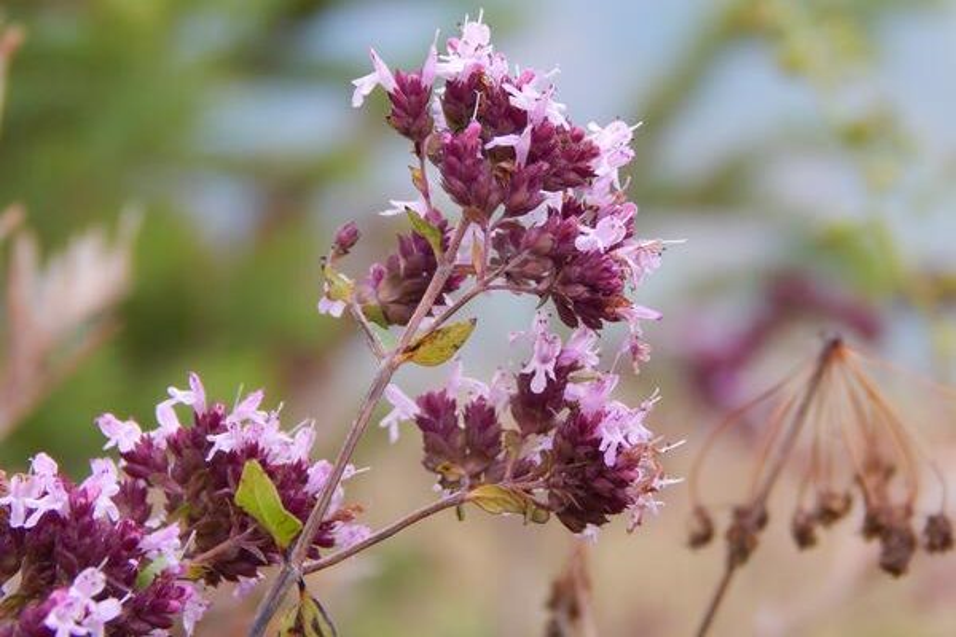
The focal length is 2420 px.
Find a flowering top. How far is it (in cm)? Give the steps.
Location: (529, 252)
Opposite edges: (462, 27), (572, 529)
Apparent size = √((572 - 462)² + (529 - 27)²) = 514 px
Physical size ≈ 5.0 cm
Depth = focal length × physical size / apparent size = 2420 × 5.0 / 514 = 23.5 cm
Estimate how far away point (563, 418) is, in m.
0.239
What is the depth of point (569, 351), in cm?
23.4
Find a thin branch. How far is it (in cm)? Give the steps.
Location: (386, 532)
Opposite edges: (303, 574), (466, 494)
Apparent size = √((466 - 303)² + (574 - 494)²) = 182 px
Physical size ≈ 1.8 cm
Depth = focal length × physical size / apparent size = 2420 × 1.8 / 182 = 23.9 cm
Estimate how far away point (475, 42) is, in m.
0.239
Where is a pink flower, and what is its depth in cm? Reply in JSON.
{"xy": [542, 354], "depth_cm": 23.0}
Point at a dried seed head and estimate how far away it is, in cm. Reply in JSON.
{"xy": [897, 540], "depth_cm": 28.0}
